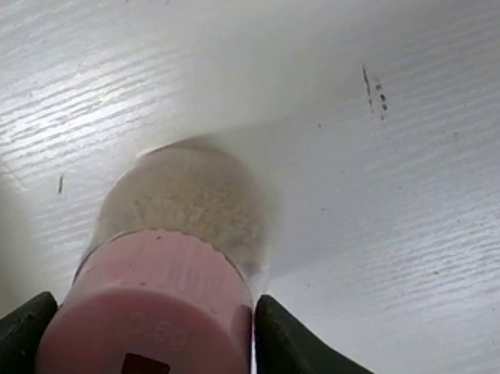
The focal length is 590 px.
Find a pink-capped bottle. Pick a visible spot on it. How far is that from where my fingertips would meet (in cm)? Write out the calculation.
Where the fingertips would meet: pixel (154, 306), depth ≈ 14.9 cm
Pink-capped bottle: pixel (142, 365), depth ≈ 12.0 cm
Forward = object depth - fingertip depth = 12.0 - 14.9 = -2.9 cm
Right of the fingertips ≈ -0.1 cm
Down from the fingertips ≈ 0.8 cm
Distance = √(forward² + right² + down²) = √((-2.9)² + (-0.1)² + 0.8²) = 3.0 cm
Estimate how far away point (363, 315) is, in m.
0.23
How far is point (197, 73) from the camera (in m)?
0.20
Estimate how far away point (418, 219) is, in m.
0.21
